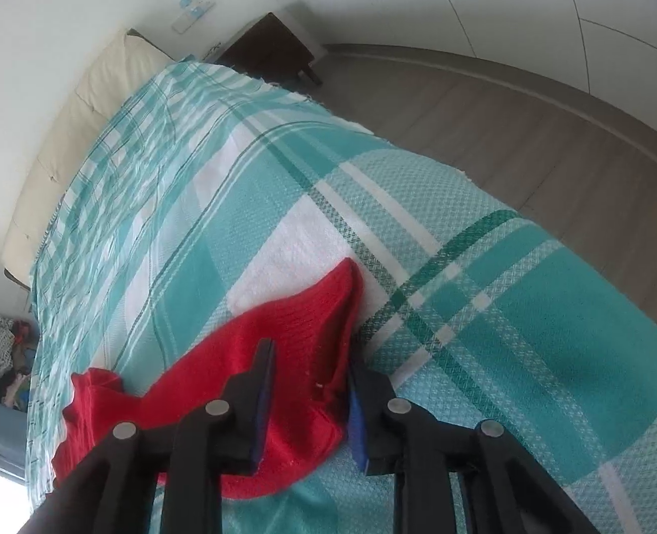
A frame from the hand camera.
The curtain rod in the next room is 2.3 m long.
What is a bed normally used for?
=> Sleeping and resting
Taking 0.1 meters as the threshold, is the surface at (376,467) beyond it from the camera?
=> Nope.
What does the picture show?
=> A black gripper is at a red piece of fabric lying on a bed with a teal and white plaid cover, with a wooden-looking floor and a small dark piece of furniture behind.
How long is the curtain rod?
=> 2.3 m
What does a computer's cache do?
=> It keeps frequently used data close at hand so it can be accessed faster.
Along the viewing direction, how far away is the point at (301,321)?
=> I'd say 0.128 meters.
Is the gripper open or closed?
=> The gripper is open.
